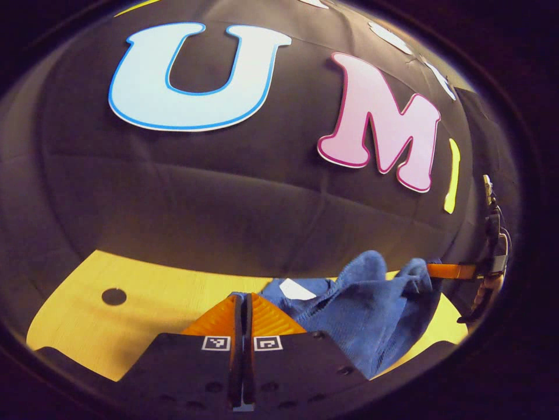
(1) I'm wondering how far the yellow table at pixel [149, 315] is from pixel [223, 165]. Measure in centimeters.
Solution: About 33.8 cm.
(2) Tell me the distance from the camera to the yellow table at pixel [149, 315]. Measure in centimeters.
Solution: About 22.9 cm.
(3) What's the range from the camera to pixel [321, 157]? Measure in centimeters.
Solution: About 29.3 cm.
